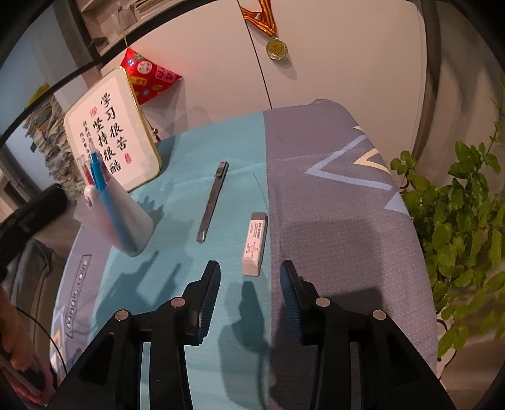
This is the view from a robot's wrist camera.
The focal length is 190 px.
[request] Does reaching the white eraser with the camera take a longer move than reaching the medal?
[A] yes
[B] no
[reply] B
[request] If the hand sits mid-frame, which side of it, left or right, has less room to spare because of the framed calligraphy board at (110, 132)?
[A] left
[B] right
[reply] A
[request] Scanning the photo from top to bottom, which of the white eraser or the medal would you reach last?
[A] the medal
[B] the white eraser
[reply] B
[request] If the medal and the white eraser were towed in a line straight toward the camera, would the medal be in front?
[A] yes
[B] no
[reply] B
